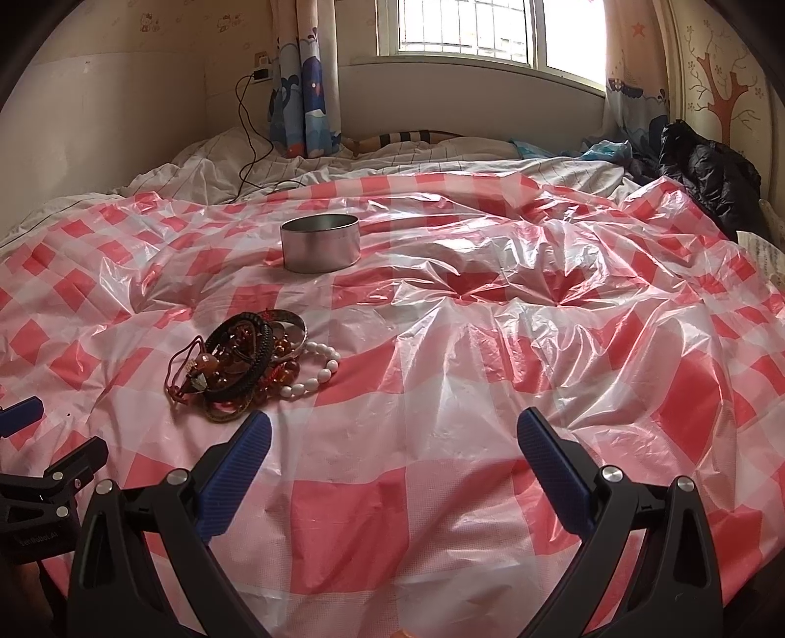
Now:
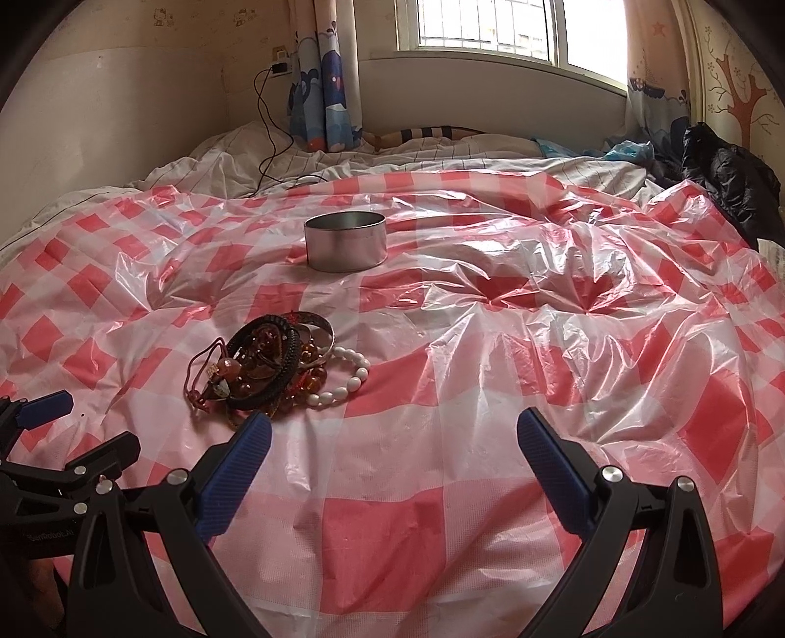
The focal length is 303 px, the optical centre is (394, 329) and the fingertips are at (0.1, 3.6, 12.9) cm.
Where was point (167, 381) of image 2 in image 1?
[148, 378]
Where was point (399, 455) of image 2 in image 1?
[365, 440]
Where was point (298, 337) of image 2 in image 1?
[271, 332]
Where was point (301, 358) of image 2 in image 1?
[275, 352]
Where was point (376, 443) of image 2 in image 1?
[343, 429]
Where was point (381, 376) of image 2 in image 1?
[350, 367]
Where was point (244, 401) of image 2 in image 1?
[220, 393]
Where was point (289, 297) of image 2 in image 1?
[265, 296]
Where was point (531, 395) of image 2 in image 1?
[496, 382]
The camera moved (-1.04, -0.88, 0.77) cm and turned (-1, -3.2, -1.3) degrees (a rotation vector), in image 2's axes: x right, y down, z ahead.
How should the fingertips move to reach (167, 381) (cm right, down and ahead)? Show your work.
In image 1: (148, 378)
Lens distortion: large, but it has little effect on this depth
With the camera's turn undone = (148, 378) rotated by (1, 3.2, 1.3) degrees = (175, 365)
Parallax in y = 365 - 381 = -16 px
Pixels from centre = 365 - 329 = 36 px
Depth = (focal length * move down - pixels from centre * move ahead) / parallax = (303 * (-0.88) - 36 * 0.77) / (-16) = (-266.64 - 27.72) / (-16) = -294.36 / (-16) = 18.4 cm
Right of the camera: about -17.7 cm
Down from the camera: about 4.0 cm
Offset = (right, down, depth) - fingertips = (-17.7, 4.0, 18.4) - (0.1, 3.6, 12.9) = (-17.8, 0.4, 5.5) cm
Between the fingers? no
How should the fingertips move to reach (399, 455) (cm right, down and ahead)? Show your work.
In image 1: (365, 440)
Lens distortion: too large to triangulate
Depth by eye: about 13.8 cm
Right of the camera: about 0.3 cm
Down from the camera: about 6.1 cm
Offset = (right, down, depth) - fingertips = (0.3, 6.1, 13.8) - (0.1, 3.6, 12.9) = (0.2, 2.5, 0.9) cm
Between the fingers? no
